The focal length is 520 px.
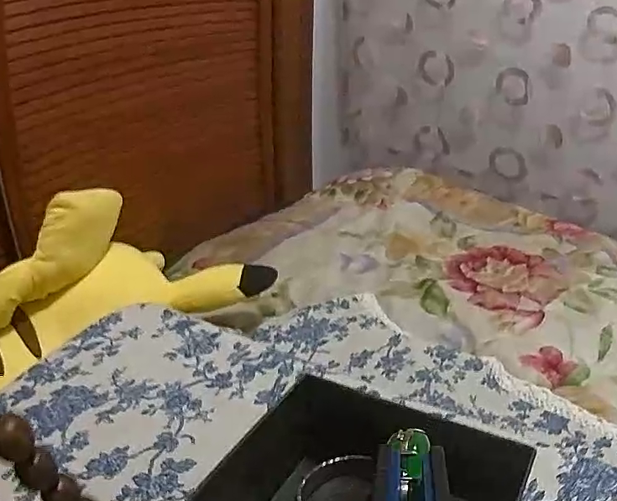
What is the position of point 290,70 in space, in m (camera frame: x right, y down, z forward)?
(-0.068, -0.534, 1.482)

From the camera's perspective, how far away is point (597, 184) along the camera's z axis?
5.754 feet

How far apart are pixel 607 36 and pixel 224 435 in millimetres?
1881

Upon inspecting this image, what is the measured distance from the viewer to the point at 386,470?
0.10 metres

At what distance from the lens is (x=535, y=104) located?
1790 millimetres

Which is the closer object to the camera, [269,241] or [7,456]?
[7,456]

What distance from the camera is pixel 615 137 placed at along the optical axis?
165.0 centimetres

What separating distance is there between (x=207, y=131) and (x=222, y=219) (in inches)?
8.95

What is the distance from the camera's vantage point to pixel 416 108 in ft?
6.84

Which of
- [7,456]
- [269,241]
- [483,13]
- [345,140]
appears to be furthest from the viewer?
[345,140]

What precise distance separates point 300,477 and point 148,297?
0.47 meters

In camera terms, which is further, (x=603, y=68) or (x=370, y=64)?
(x=370, y=64)

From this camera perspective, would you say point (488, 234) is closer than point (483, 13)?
Yes

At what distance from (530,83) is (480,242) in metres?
0.96

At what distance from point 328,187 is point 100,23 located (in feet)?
2.53

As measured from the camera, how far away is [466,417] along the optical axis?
618 mm

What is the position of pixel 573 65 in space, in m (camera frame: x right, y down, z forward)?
(0.931, -0.724, 1.652)

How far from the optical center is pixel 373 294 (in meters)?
0.97

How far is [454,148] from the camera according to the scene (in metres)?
2.05

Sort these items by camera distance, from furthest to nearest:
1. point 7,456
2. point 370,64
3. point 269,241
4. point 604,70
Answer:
point 370,64, point 604,70, point 269,241, point 7,456

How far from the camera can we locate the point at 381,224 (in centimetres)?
121.2

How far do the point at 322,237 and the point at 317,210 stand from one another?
0.17 metres

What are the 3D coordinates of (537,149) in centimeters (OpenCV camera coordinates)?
(86.6, -41.7, 185.0)
